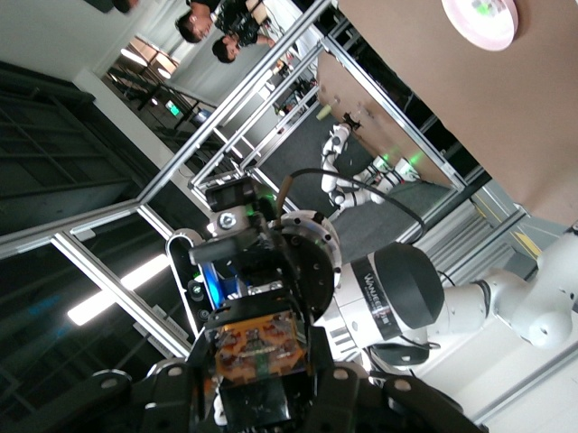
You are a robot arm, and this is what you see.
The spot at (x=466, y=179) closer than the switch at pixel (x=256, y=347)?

no

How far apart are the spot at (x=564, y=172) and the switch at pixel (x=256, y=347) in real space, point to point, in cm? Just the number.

112.7

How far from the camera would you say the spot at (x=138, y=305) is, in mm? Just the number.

1049

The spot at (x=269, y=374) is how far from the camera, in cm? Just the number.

12.2

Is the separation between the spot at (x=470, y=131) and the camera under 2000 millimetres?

yes

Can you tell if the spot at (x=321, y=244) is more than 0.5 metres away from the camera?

no

